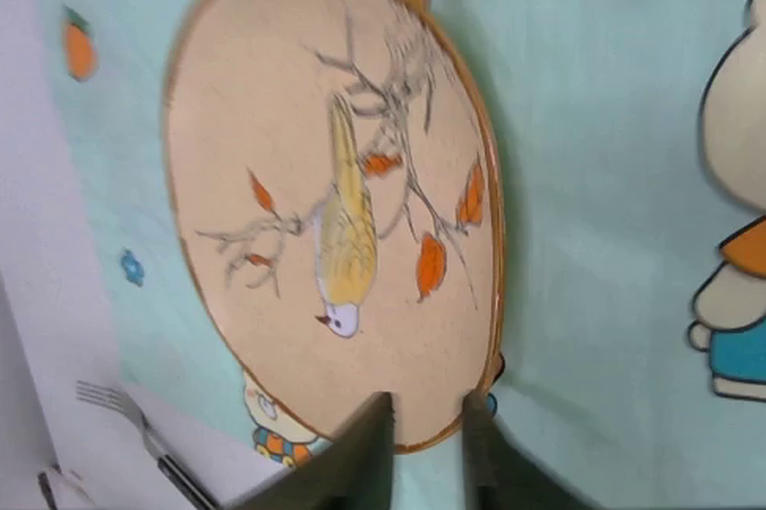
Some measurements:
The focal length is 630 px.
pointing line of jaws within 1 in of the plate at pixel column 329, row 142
no
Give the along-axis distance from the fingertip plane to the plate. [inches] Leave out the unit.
5.3
